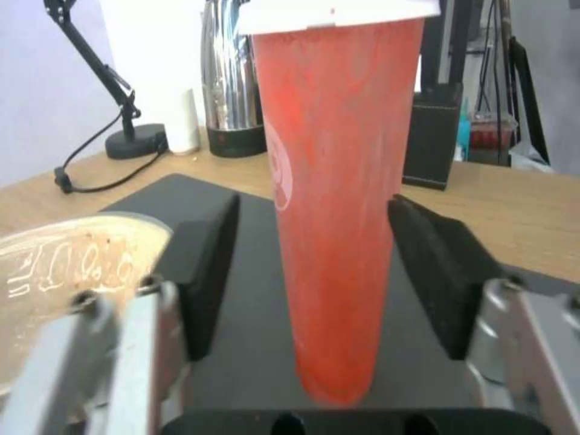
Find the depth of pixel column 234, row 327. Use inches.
9.8
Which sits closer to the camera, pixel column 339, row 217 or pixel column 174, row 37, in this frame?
pixel column 339, row 217
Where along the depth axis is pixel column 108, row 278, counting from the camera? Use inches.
9.6
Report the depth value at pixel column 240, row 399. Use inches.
7.8
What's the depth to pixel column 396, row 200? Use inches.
5.3
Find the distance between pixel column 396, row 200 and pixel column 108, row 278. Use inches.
9.2
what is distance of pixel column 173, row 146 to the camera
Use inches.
24.3
